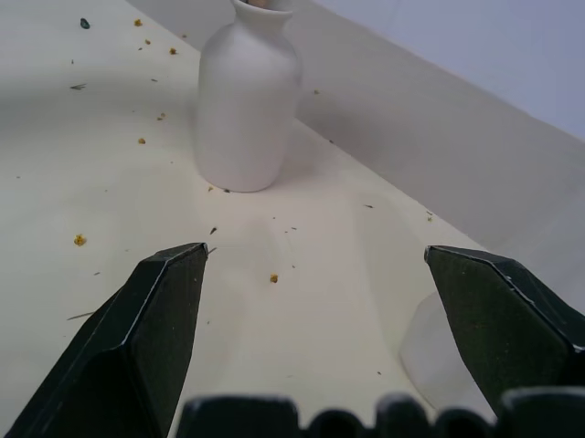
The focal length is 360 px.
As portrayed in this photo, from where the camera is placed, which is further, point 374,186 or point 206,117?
point 374,186

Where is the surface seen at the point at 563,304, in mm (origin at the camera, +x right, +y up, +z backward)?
(51, -16, -66)

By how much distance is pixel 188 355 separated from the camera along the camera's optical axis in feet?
0.281

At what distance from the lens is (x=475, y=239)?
35.1 centimetres

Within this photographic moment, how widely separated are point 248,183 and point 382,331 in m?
0.155

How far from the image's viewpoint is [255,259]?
0.869ft

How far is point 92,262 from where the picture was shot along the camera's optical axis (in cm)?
22.8

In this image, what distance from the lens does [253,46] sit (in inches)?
9.08

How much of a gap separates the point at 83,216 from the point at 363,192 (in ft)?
0.795

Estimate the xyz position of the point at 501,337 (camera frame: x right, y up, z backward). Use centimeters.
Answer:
(4.3, -2.4, -7.3)

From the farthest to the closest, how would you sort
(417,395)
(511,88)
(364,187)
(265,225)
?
1. (511,88)
2. (364,187)
3. (265,225)
4. (417,395)

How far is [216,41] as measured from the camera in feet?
0.777

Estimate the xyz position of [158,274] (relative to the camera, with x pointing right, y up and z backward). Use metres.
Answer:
(-0.026, -0.012, -0.073)

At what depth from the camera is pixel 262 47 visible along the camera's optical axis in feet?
0.762

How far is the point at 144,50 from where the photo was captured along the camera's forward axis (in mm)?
437

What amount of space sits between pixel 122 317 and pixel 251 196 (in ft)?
0.821

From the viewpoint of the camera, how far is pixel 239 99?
9.66 inches

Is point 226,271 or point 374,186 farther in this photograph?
point 374,186

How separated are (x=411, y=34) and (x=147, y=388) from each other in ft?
2.408

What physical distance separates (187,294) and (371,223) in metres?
0.261

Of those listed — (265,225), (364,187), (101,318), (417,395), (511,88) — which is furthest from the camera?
(511,88)

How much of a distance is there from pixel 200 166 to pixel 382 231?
168 millimetres

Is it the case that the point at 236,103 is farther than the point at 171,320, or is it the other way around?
the point at 236,103
